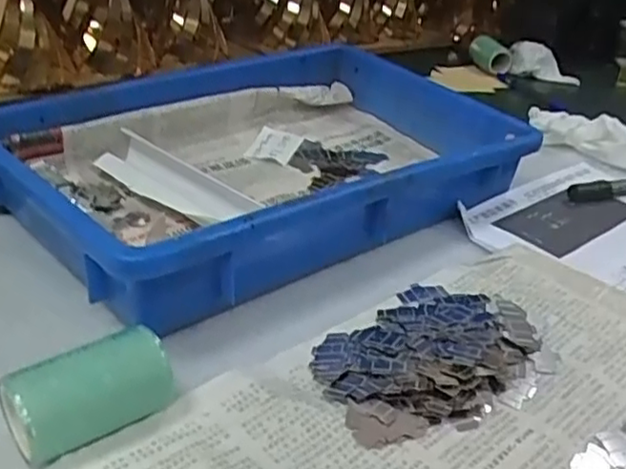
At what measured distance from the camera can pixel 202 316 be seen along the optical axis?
15.12 inches

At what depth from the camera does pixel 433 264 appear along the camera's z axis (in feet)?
1.51

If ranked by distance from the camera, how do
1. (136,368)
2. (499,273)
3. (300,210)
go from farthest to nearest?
(499,273) → (300,210) → (136,368)

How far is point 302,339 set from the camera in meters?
0.38

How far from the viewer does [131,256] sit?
32.4 cm

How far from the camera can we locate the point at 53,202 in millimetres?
372

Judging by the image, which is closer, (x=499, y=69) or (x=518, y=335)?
(x=518, y=335)

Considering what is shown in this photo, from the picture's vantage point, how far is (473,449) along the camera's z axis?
316 mm

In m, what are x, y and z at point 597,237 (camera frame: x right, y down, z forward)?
(0.212, 0.002, 0.488)

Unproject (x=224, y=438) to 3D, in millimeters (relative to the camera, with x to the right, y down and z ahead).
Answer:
(-41, 95, 312)

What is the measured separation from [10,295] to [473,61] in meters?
0.70

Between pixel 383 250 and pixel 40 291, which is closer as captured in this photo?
pixel 40 291

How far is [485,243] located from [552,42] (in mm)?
661

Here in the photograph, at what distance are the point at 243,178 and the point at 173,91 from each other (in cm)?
10.0

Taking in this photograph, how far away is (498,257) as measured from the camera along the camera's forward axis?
458 millimetres

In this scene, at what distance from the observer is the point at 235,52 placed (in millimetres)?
806

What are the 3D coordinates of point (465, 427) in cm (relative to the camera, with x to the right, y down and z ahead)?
(7.5, 9.5, 32.7)

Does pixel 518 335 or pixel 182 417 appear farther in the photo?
pixel 518 335

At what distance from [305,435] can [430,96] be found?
1.195ft

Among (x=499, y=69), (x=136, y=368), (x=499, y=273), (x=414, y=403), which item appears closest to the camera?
(x=136, y=368)

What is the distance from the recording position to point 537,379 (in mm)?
360

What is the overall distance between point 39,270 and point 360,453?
0.753ft

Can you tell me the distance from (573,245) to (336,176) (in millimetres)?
192
